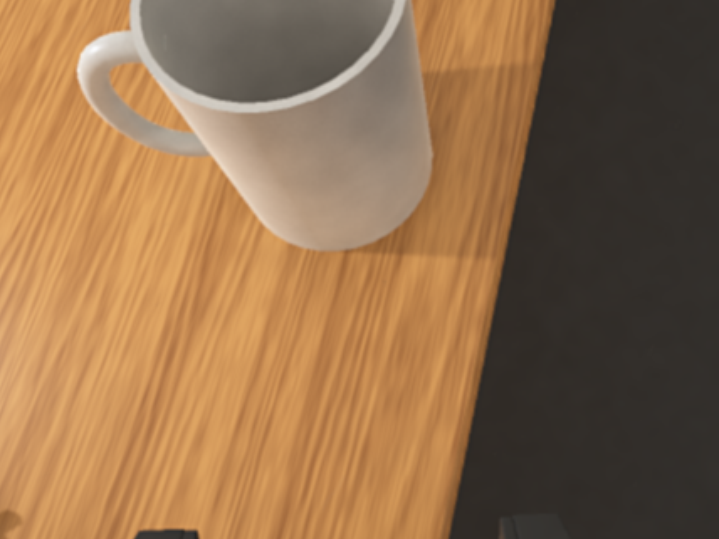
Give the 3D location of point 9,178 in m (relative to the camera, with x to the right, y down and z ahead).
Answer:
(-0.159, -0.041, 0.331)

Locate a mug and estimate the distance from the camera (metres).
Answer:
[276, 34], 0.281 metres

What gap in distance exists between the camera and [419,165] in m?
0.271

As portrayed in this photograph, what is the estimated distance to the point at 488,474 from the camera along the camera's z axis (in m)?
0.968

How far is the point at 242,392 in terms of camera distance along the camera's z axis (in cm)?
27.8

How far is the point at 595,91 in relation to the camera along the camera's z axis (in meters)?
1.142

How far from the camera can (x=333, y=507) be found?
258mm

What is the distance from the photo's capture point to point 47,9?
0.363 m

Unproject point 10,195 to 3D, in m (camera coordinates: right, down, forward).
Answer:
(-0.157, -0.033, 0.328)

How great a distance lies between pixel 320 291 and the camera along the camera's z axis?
0.287 m

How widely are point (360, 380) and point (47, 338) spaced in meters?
0.133

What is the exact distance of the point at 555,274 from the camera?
104.8cm

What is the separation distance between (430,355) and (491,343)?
781 millimetres
